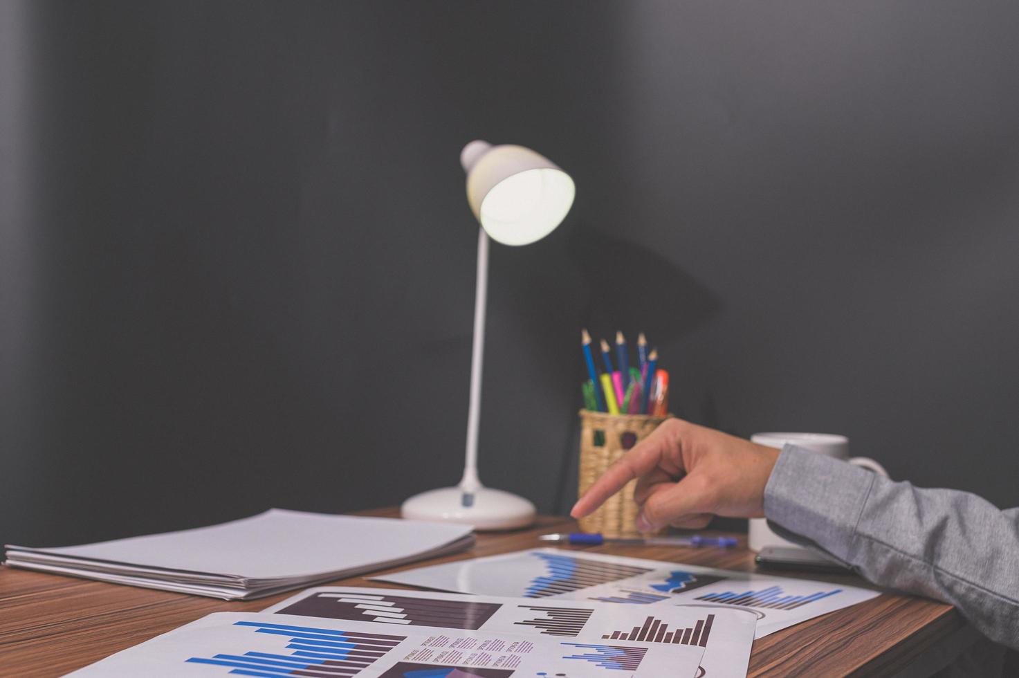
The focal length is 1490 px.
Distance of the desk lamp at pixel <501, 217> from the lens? It's about 1.226m away.
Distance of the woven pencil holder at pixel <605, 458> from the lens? It's about 1.190m away.
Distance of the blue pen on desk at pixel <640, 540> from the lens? It's about 1.139m away.
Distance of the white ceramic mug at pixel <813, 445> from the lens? It's about 1.098m away.
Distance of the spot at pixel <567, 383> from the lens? It's about 1.346m away.
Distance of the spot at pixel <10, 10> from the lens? It's about 1.348m away.
